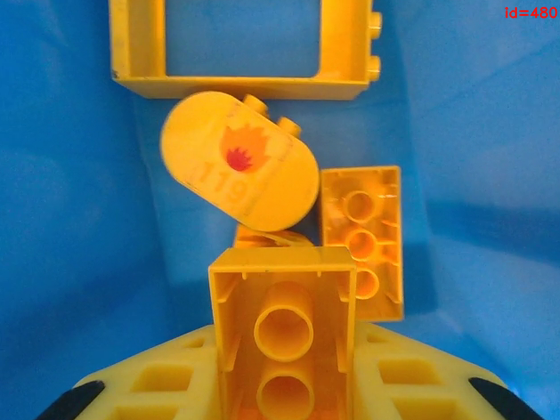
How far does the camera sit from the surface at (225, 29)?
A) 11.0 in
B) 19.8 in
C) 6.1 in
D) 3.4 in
C
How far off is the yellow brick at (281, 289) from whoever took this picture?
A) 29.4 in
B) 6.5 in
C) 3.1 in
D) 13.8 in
C
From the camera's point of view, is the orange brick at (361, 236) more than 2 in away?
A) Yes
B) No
A
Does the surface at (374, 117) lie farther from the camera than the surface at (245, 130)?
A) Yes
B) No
A
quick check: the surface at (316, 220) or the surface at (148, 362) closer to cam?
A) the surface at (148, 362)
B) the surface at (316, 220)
A
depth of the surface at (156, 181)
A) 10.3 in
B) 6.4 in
B
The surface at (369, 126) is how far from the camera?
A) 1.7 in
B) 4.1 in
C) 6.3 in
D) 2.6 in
C
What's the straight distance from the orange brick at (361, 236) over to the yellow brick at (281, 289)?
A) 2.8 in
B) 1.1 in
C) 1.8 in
A
